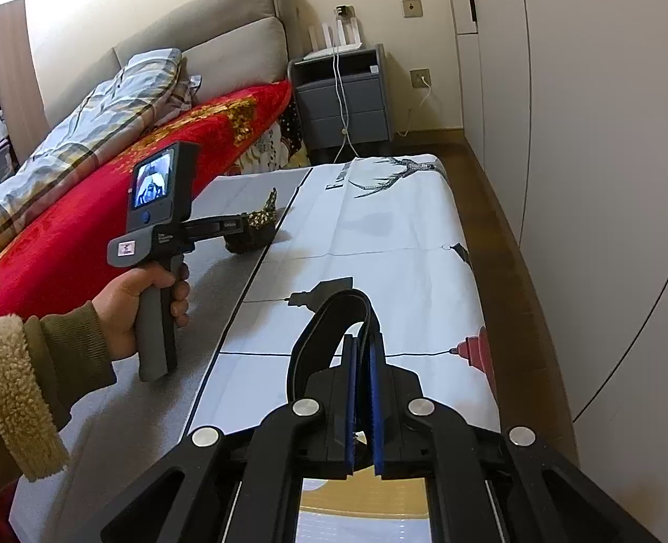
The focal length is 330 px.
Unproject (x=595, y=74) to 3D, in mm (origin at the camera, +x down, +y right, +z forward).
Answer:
(-232, 300, 232)

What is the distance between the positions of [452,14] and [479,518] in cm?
156.4

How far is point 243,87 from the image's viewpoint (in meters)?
1.055

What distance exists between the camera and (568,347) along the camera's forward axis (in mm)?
408

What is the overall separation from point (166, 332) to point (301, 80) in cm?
111.6

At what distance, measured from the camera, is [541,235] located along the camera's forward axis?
0.525 metres

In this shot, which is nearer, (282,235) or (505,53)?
(282,235)

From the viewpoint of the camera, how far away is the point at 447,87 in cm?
123.4

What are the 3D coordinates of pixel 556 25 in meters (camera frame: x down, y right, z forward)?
(-0.352, 0.306, 0.276)

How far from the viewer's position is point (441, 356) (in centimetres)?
23.3

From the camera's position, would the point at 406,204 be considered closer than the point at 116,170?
Yes

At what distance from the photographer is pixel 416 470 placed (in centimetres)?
6.4

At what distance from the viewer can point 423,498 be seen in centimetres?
15.6

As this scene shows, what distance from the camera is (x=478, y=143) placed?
103.6cm

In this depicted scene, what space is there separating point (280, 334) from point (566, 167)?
0.459m

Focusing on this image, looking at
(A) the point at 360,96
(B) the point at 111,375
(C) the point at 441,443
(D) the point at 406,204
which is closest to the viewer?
(C) the point at 441,443

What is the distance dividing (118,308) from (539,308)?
2.213 ft

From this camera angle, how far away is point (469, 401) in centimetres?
19.9

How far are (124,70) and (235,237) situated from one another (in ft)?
4.098

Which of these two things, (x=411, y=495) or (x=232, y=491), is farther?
(x=411, y=495)

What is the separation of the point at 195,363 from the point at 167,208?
0.472ft

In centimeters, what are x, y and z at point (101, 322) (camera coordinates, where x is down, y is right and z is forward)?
(4.3, -19.5, 21.8)

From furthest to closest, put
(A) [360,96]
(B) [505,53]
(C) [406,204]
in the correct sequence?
(A) [360,96], (B) [505,53], (C) [406,204]
